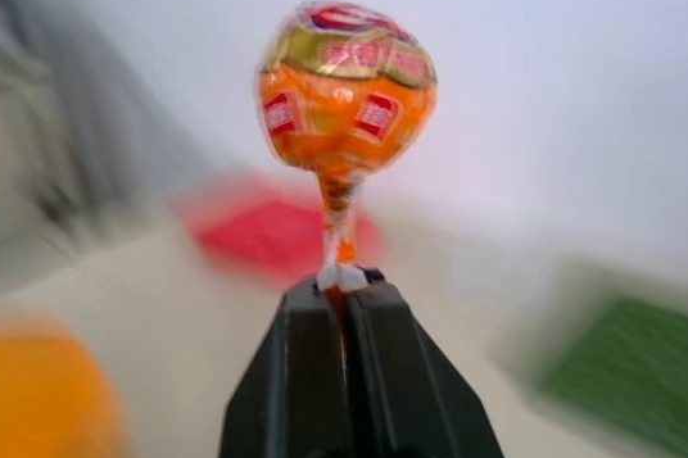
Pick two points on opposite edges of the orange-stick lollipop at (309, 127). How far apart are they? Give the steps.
True size: about 3.1 cm
Endpoints: (258, 101), (385, 165)
Size in pixels = sqrt((385 - 258)^2 + (165 - 101)^2) = 142 px
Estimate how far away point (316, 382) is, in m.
0.06
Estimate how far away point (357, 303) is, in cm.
8.1
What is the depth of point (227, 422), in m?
0.07
